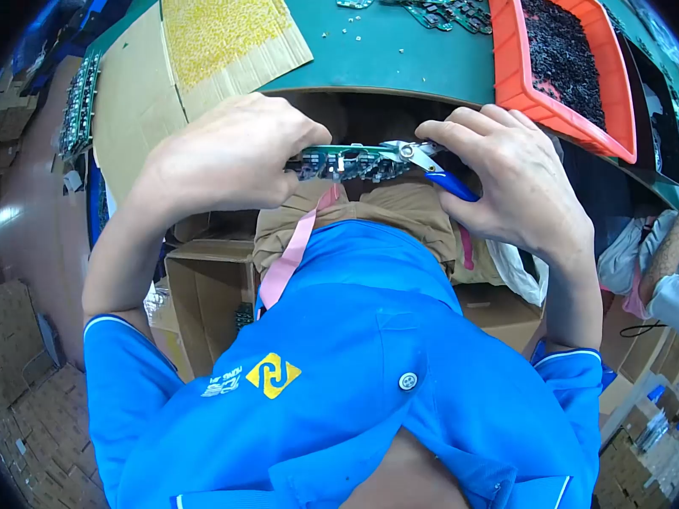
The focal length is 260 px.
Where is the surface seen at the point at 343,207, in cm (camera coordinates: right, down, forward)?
(0.6, -7.7, 42.7)

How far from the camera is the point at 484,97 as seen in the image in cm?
22.1

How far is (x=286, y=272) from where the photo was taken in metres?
0.33

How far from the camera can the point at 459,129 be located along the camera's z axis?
0.493 ft

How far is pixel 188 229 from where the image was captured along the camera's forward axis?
766 mm

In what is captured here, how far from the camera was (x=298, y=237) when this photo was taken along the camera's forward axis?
0.38 meters

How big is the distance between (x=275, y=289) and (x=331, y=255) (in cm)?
8.4

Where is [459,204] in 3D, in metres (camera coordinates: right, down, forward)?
(0.091, -0.039, 0.183)

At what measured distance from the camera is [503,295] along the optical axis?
833 millimetres

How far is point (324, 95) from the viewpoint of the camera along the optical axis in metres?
0.46

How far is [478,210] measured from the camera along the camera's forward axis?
168mm

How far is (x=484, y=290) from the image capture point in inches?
33.76

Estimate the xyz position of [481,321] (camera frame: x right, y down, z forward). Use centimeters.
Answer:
(47.4, 22.0, 75.9)

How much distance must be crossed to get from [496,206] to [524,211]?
2.1 cm
